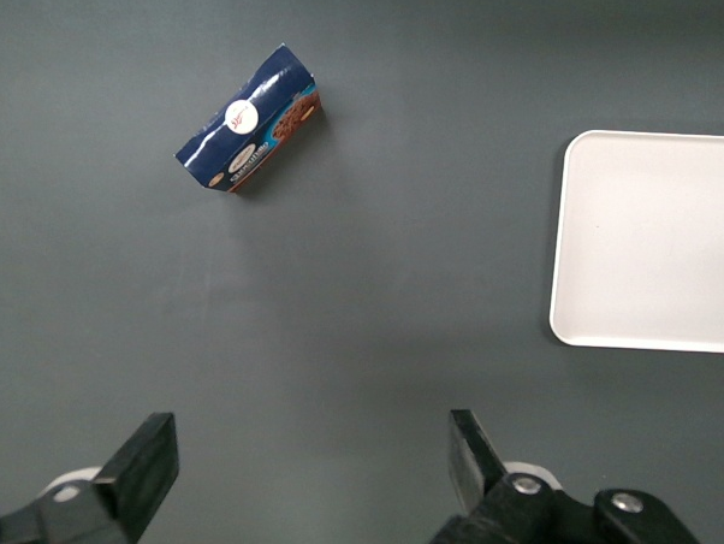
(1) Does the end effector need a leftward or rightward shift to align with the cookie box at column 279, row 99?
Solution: Left
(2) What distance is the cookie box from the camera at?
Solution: Approx. 17.9 inches
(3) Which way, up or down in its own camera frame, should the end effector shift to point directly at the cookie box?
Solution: Up
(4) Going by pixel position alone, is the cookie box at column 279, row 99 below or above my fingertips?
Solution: Above
